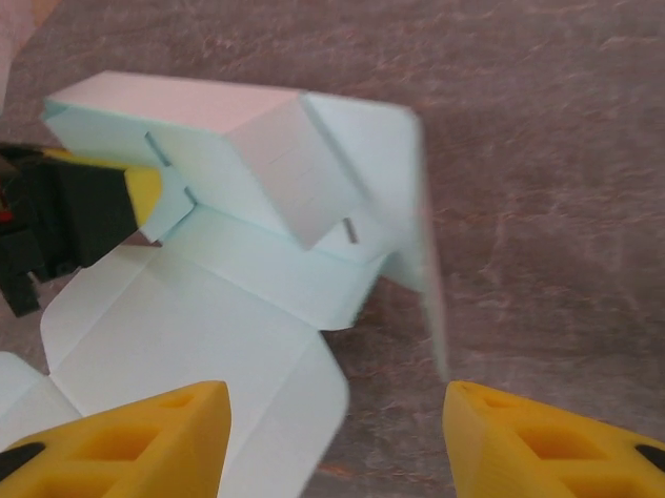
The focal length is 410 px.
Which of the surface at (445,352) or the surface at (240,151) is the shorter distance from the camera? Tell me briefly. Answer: The surface at (240,151) is closest.
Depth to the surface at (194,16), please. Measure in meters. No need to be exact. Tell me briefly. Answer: Depth: 0.45 metres.
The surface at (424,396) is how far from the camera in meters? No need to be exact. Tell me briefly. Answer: The surface at (424,396) sits about 0.25 metres away.
